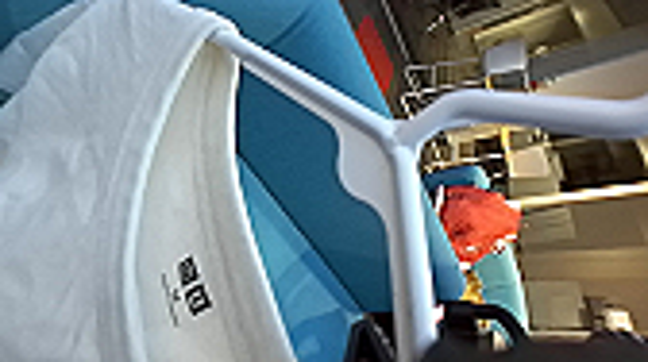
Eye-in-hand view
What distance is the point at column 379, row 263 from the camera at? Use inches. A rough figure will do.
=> 37 inches
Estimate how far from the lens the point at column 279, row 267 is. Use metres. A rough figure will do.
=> 0.83 metres
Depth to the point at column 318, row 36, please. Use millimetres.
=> 563 millimetres
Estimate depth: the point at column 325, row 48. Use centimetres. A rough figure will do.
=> 58 centimetres
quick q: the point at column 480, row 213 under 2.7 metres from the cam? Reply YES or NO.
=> YES
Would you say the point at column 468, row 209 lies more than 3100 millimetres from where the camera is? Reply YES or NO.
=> NO
